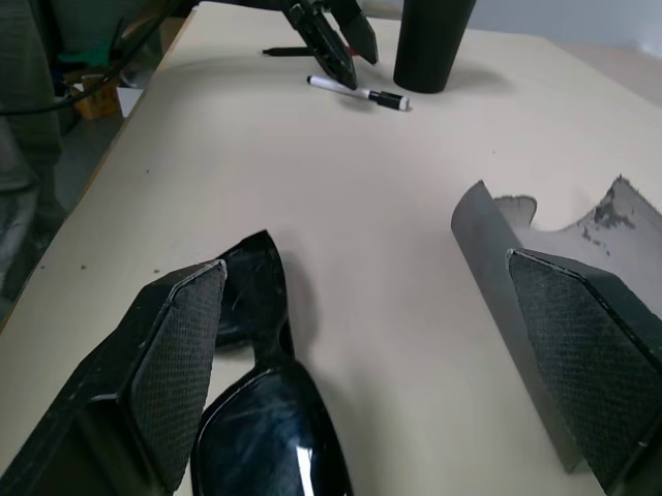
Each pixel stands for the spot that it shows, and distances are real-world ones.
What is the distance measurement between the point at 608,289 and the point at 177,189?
0.823 ft

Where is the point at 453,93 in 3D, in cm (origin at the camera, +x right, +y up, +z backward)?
(13.9, 16.9, -44.9)

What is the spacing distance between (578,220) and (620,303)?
24.2 cm

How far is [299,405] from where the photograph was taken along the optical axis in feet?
0.479

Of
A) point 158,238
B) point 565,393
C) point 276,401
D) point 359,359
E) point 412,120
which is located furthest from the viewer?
point 412,120

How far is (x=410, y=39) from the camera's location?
1.338 feet

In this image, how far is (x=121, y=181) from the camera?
270 millimetres

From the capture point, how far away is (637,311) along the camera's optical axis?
0.067 meters

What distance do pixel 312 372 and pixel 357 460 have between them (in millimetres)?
40

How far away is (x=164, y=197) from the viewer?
26.1cm

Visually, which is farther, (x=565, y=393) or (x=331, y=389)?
(x=331, y=389)

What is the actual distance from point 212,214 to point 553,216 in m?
0.232

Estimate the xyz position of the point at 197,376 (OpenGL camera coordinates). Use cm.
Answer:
(-2.5, -2.5, -8.0)

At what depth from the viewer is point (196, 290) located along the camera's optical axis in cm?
8.0

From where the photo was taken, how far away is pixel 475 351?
19.4 cm

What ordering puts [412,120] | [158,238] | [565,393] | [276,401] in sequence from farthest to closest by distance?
[412,120] → [158,238] → [276,401] → [565,393]

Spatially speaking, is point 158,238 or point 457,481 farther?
point 158,238

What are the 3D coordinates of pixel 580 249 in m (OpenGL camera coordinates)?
(0.161, -0.002, -0.258)

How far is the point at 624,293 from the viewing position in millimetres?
71

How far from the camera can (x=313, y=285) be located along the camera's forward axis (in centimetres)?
21.6

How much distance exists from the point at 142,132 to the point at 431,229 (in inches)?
9.17

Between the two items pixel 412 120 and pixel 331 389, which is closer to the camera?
pixel 331 389

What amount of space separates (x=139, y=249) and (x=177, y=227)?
0.083ft
